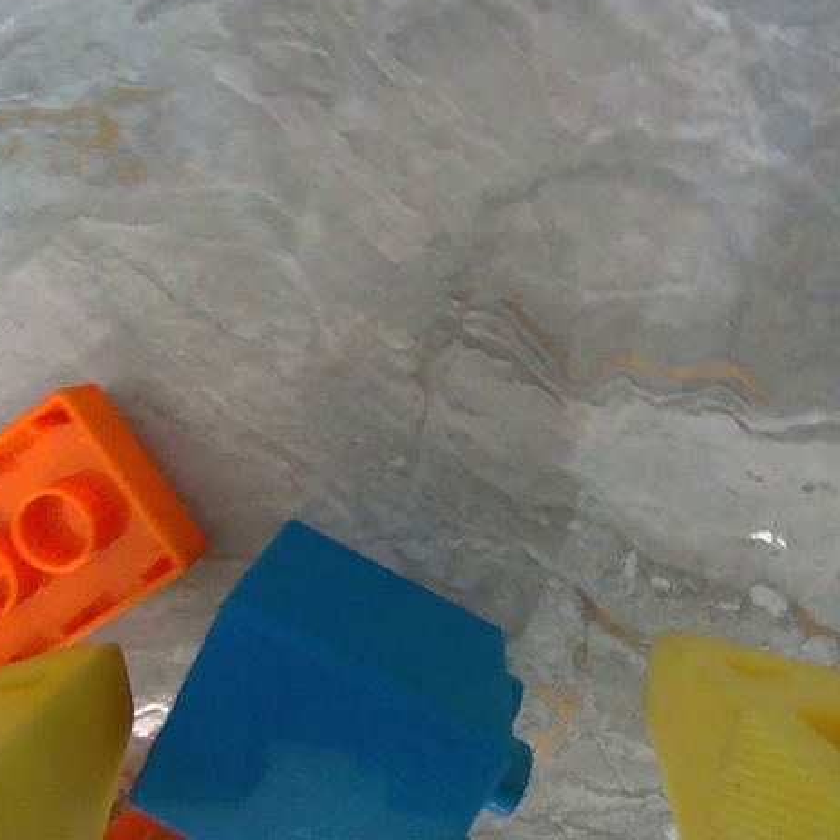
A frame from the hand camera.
How far apart sideways are the gripper tips and the blue lego seen at column 324, row 679, and in what direction? Answer in cm. Answer: left: 0.8
